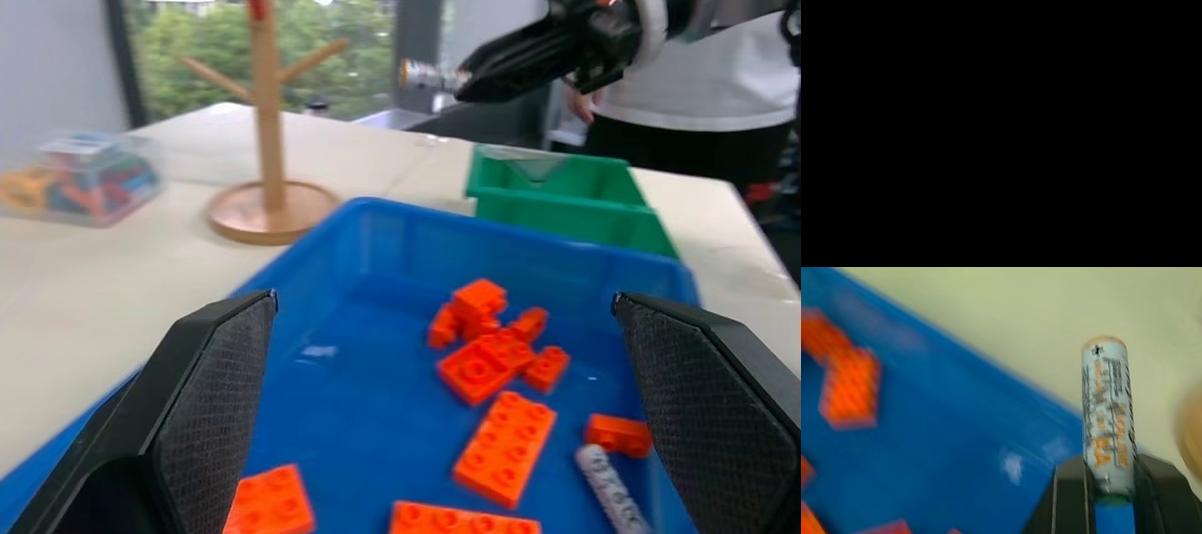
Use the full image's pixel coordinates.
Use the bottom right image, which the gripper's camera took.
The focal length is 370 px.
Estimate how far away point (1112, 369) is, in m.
0.112
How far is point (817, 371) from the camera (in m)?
0.284
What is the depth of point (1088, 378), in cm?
11.1
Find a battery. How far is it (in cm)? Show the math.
Location: (1105, 415)
Edges: (1083, 419), (1132, 417)
Size in pixels = √((1132 − 1083)² + (419 − 417)²) = 49 px
Actual size ≈ 1.4 cm
Distance from the camera = focal length × actual size ÷ size in pixels = 370 × 1.4 ÷ 49 = 10.6 cm
